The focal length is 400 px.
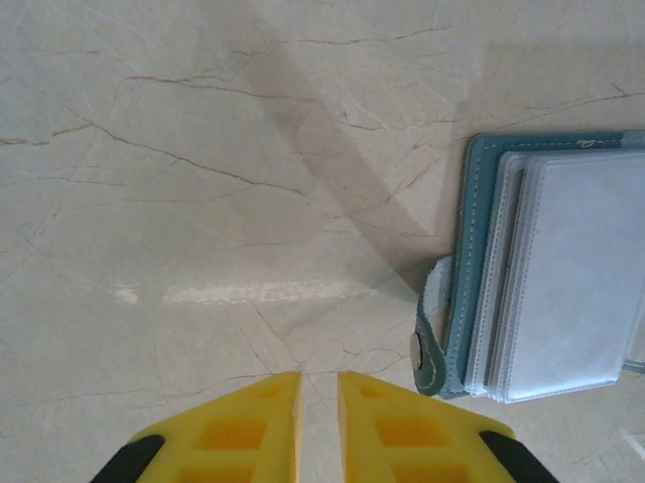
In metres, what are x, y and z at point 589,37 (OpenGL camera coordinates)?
(0.085, 0.064, -0.123)

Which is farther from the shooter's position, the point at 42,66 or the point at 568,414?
the point at 568,414

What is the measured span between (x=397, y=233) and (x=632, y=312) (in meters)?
0.101

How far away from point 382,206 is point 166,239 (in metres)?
0.068

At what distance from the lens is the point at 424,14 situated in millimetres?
110

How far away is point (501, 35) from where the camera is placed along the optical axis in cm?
11.7

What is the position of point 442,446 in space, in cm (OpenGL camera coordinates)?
(2.0, -3.2, -6.1)

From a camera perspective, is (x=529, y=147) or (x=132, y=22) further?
(x=529, y=147)

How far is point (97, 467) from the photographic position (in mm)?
140

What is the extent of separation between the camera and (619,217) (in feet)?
0.440

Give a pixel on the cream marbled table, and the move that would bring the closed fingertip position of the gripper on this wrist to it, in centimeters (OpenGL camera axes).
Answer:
(152, 201), offset (-4.8, 4.7, -2.0)

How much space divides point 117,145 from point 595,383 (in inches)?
7.65

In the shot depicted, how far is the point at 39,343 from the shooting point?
0.120 meters

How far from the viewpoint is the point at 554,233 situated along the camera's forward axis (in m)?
0.131

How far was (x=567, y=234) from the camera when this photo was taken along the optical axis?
132mm

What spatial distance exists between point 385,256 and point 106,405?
0.107 meters

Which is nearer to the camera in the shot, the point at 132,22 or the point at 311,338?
the point at 132,22

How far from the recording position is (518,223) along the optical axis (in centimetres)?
12.9

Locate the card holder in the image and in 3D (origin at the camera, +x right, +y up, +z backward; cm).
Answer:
(474, 253), at (5.4, -0.4, -13.5)
